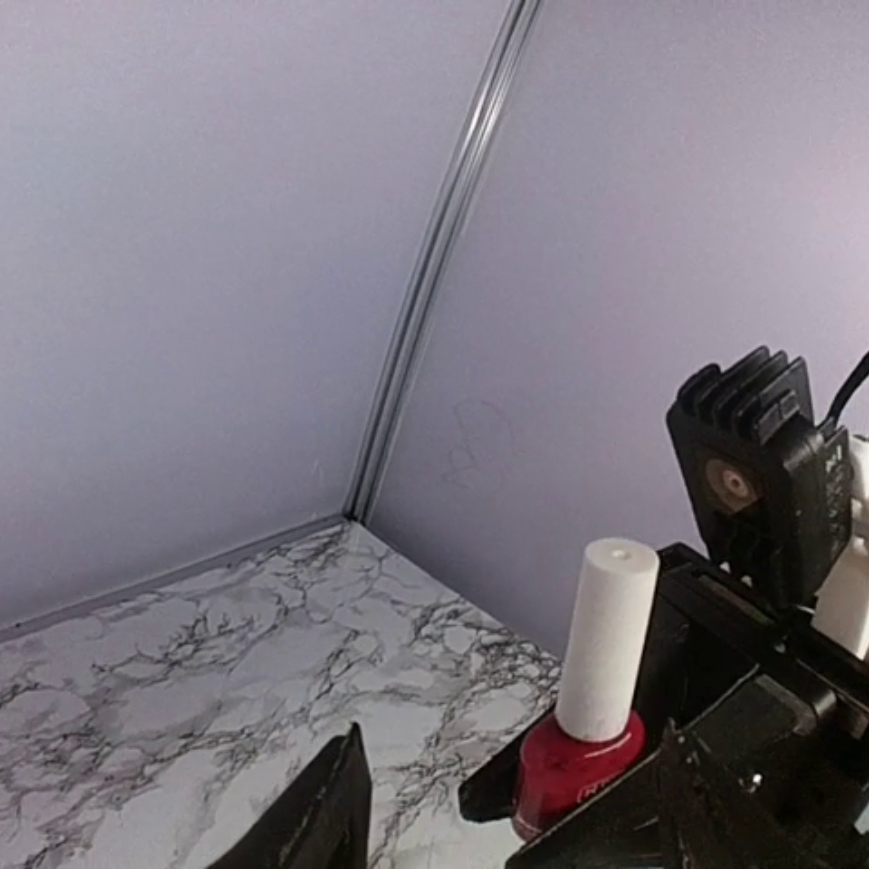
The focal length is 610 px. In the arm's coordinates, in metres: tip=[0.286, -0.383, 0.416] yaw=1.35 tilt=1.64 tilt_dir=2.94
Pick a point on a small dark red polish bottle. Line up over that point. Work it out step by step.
Small dark red polish bottle: pixel (591, 741)
Where the gripper would land: below the picture
Error right in the picture ≈ 0.025 m
Error up in the picture ≈ 0.025 m
Picture right, in the arm's axes = (cos(yaw), sin(yaw)) = (cos(1.35), sin(1.35)) = (0.219, 0.976)
Picture up, in the arm's axes = (-sin(yaw), cos(yaw)) = (-0.976, 0.219)
Move = error right · picture right + error up · picture up = 0.025 · (0.219, 0.976) + 0.025 · (-0.976, 0.219) = (-0.019, 0.030) m
Goal = tip + move = (0.286, -0.383) + (-0.019, 0.030) = (0.267, -0.353) m
Length of the move = √((-0.019)² + 0.030²) = 0.036 m
Lined up before the move (within 0.02 m)? 0.036 ≥ 0.02, so no
